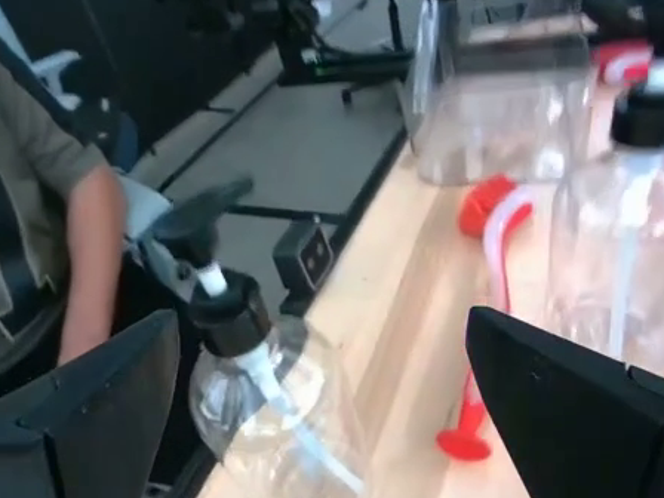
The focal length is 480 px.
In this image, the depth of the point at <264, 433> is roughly 0.2 metres.
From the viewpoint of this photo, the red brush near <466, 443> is 0.3 metres away.
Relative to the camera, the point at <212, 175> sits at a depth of 2.4 metres.
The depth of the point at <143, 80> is 2.6 metres.
